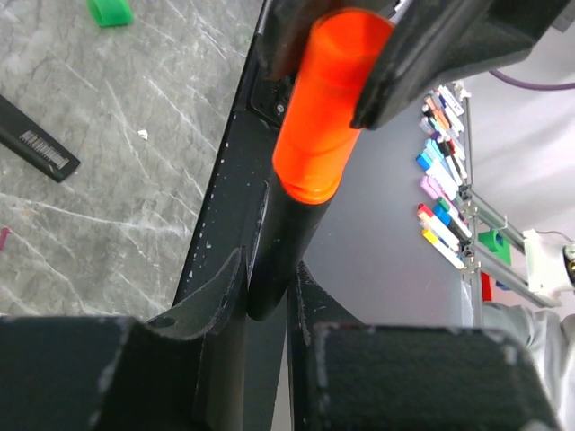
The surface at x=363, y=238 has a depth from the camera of 48.4 centimetres.
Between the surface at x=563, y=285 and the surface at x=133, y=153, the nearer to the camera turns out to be the surface at x=133, y=153.
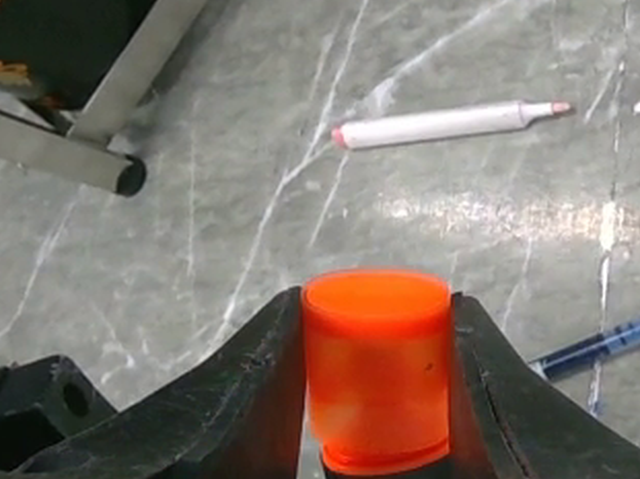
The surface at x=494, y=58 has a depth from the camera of 36.1 centimetres.
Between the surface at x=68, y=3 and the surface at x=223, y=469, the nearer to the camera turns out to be the surface at x=223, y=469.
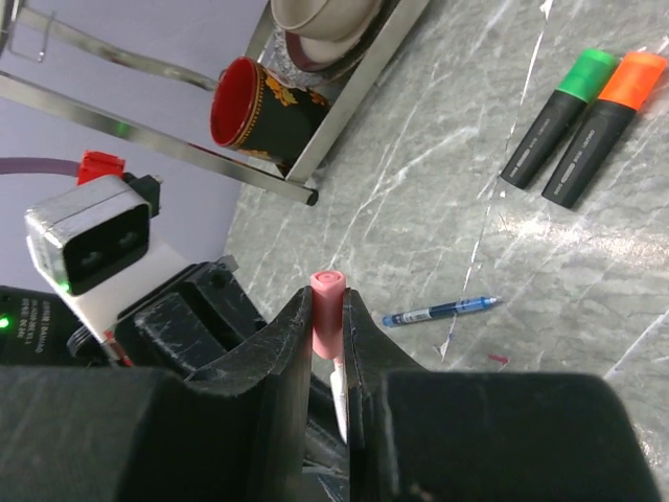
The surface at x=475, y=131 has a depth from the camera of 36.8 centimetres.
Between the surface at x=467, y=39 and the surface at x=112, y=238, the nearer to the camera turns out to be the surface at x=112, y=238.
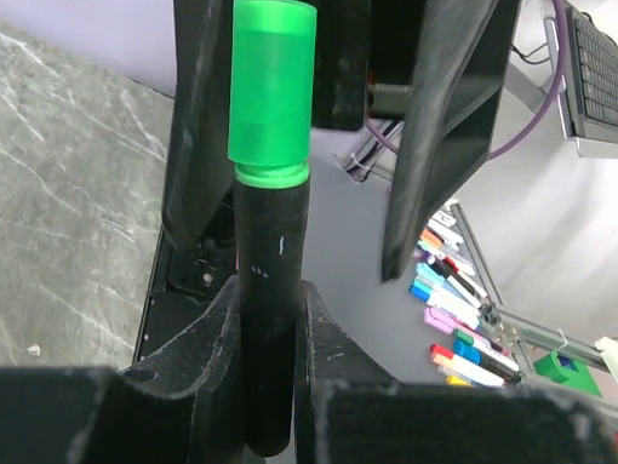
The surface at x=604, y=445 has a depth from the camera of 3.3 centimetres.
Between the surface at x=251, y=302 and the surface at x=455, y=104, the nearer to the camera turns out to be the surface at x=251, y=302.
